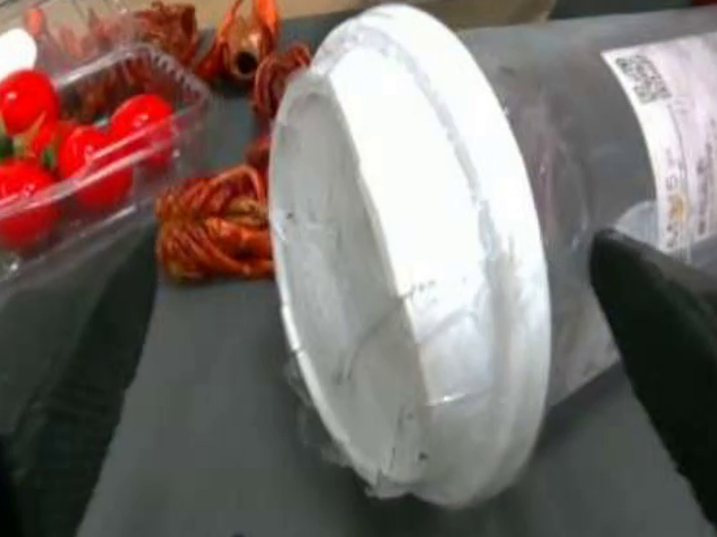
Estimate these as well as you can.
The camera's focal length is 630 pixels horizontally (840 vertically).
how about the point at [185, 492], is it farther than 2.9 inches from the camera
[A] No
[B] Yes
[B] Yes

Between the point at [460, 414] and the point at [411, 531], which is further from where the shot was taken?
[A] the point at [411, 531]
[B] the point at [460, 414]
[A] the point at [411, 531]

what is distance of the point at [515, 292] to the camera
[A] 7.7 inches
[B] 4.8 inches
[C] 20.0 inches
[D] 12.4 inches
[B] 4.8 inches

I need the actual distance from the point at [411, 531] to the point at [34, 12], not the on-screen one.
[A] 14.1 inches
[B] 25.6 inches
[A] 14.1 inches

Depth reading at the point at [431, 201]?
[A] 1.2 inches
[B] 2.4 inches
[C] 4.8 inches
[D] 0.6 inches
[C] 4.8 inches

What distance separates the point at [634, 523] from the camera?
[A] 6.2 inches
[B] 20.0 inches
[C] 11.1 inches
[A] 6.2 inches

